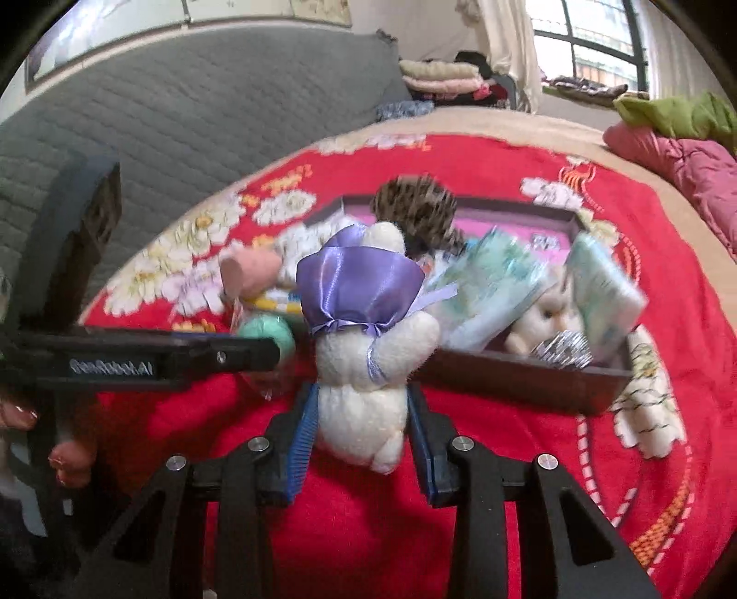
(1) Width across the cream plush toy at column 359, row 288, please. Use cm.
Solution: Around 4.8cm, I'd say.
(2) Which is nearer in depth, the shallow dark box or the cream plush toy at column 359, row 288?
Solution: The cream plush toy is nearer.
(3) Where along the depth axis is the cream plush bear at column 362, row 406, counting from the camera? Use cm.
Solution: Its depth is about 10.3cm.
